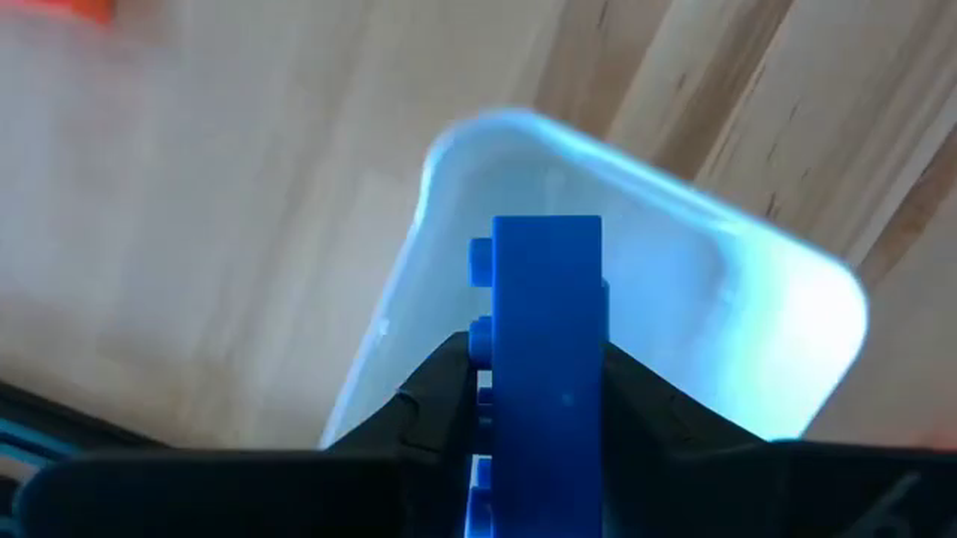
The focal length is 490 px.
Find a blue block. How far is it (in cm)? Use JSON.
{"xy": [549, 304], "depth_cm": 8.2}
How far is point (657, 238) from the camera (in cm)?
21.3
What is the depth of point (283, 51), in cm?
19.9
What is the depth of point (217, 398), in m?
0.241
